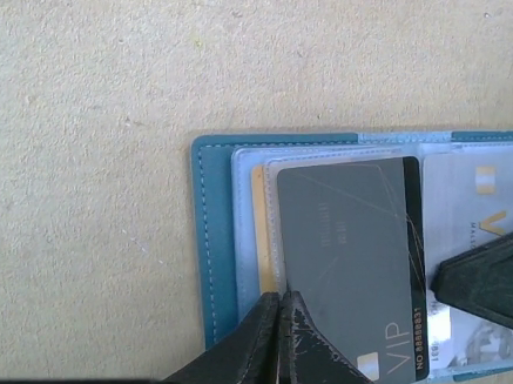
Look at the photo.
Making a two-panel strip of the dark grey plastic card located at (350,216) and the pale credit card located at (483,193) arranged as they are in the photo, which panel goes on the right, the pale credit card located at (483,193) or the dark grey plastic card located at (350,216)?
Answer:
The pale credit card.
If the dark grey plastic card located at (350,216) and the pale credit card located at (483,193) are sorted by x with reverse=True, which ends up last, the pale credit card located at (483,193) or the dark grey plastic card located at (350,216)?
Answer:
The dark grey plastic card.
